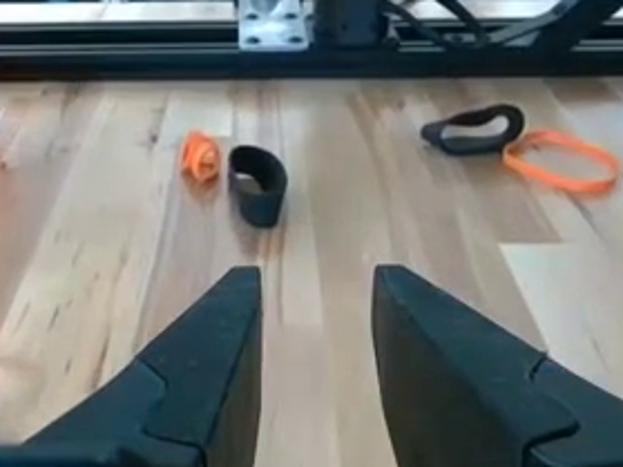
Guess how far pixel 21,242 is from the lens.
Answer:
34.5 cm
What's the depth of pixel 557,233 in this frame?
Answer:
36.5 cm
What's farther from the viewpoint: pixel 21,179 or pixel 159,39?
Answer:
pixel 159,39
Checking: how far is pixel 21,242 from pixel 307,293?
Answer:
14.3 cm
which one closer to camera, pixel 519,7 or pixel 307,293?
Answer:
pixel 307,293
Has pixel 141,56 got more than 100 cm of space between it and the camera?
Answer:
no
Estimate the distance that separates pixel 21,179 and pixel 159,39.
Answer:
20.0 cm
